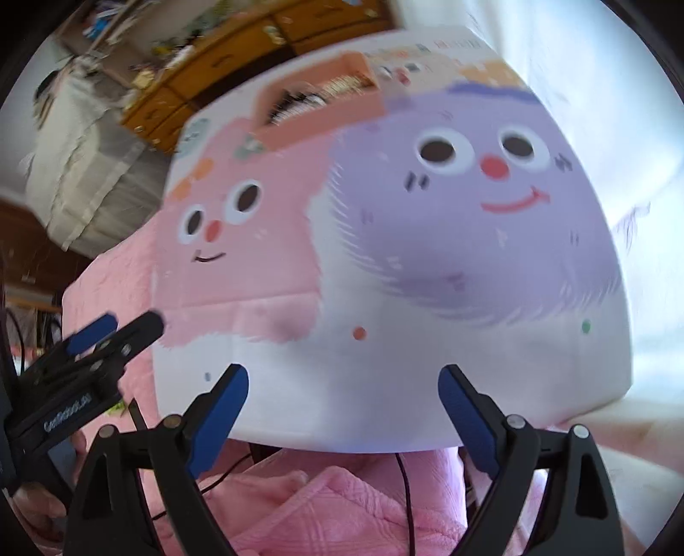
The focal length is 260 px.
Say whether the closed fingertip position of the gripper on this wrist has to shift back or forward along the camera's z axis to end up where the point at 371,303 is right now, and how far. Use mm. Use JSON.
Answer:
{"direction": "forward", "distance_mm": 116}

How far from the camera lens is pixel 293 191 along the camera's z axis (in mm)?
297

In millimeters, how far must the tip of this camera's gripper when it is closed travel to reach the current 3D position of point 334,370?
124

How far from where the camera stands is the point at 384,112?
26.5 cm

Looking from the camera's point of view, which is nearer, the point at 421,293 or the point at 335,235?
the point at 421,293

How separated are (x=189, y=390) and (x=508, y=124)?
1.813 ft

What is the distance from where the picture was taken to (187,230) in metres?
0.359

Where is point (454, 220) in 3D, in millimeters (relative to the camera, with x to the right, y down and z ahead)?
(108, -72, 230)

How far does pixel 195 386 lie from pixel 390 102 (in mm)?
471

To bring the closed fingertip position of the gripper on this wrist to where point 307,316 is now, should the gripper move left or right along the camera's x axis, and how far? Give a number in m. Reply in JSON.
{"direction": "left", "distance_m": 0.038}

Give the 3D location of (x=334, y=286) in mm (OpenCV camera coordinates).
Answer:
(-9, -8, 260)

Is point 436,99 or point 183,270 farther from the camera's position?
point 183,270

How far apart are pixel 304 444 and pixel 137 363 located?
65.5 centimetres

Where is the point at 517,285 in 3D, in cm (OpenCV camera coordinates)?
(16.0, -0.8, 20.2)

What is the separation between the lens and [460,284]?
0.220m

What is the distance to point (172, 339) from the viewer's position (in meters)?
0.335

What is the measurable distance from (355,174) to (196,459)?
288mm

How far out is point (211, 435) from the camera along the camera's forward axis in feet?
0.239

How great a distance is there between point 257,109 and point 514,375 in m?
0.460

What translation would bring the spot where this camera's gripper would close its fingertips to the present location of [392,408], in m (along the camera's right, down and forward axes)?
(0.044, 0.069, 0.094)

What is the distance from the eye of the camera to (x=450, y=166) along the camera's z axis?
238 millimetres

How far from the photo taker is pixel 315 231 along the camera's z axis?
10.89 inches

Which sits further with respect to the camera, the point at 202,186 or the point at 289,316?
the point at 202,186

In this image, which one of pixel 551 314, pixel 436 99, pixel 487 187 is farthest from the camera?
pixel 436 99

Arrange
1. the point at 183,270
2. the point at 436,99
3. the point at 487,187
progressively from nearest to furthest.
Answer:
the point at 487,187 → the point at 436,99 → the point at 183,270

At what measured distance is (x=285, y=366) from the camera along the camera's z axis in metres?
0.265

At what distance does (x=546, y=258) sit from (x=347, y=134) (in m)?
0.270
